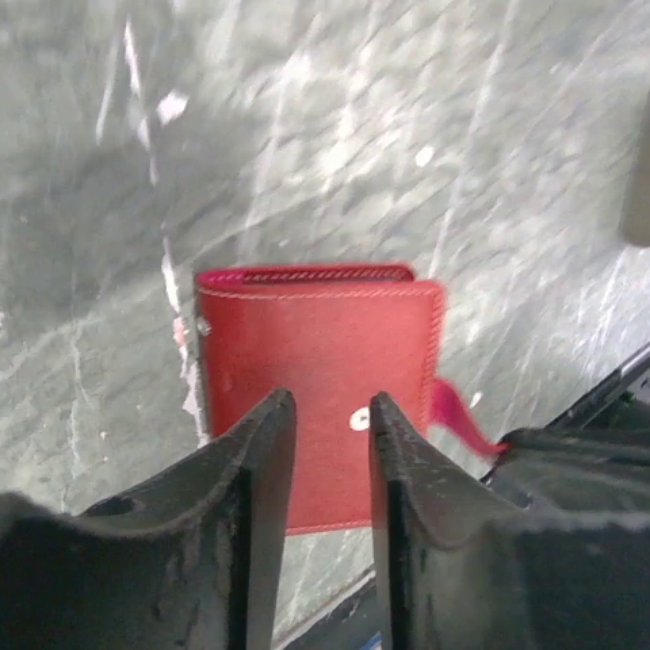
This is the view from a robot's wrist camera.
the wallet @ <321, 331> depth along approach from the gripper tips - 4 centimetres
